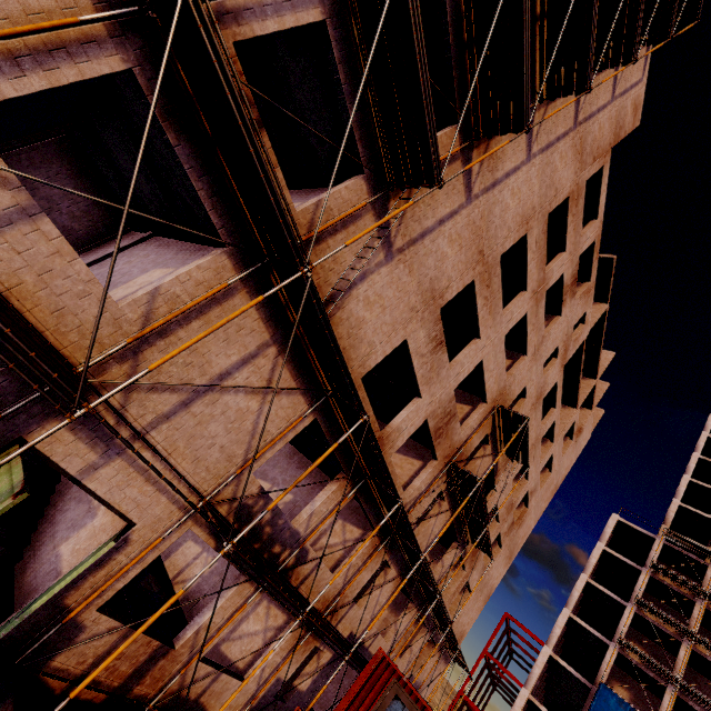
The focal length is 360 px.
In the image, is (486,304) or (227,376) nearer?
(227,376)

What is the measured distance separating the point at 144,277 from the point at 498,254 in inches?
481

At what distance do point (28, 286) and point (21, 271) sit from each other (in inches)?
8.5

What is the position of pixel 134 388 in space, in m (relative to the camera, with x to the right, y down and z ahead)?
(-4.16, 0.62, 6.71)

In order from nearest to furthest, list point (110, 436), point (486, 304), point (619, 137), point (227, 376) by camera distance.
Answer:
point (110, 436) < point (227, 376) < point (486, 304) < point (619, 137)

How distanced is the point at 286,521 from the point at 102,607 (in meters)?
4.44

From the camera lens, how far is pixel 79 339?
233 inches

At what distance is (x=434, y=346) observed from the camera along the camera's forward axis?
42.5 feet

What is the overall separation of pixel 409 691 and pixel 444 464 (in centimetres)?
792

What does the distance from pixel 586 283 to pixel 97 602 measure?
26.8 m

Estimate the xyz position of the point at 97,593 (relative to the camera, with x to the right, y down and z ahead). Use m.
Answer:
(-5.16, 4.76, 7.10)

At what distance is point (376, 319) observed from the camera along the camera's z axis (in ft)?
34.4

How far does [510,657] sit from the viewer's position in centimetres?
4456

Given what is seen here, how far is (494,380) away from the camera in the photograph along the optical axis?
17.2m

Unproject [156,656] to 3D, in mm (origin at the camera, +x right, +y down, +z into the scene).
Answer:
(-4926, 7423, 8781)

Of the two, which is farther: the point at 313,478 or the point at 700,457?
the point at 700,457

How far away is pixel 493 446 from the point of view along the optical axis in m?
19.6

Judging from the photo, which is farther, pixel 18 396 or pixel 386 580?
pixel 386 580

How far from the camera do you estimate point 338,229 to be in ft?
28.6

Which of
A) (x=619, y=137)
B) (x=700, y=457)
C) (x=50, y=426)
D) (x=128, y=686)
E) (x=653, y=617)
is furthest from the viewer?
(x=700, y=457)

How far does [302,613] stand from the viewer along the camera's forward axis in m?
9.28

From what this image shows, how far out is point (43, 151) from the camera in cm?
1339

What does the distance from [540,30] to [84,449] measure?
16.9 m
